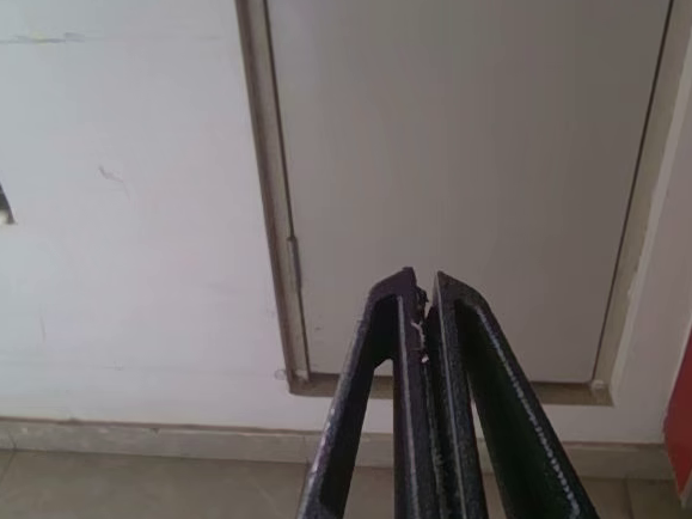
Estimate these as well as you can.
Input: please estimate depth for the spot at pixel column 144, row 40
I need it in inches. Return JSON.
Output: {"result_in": 41}
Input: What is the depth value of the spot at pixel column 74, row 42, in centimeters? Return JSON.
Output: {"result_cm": 105}
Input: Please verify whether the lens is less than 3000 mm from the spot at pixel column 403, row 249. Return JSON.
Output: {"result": true}
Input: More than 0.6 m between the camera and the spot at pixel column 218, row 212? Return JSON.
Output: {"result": true}
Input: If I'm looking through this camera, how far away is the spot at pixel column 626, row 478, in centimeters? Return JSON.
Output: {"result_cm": 140}
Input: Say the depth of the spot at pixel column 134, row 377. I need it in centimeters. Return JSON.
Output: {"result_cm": 141}
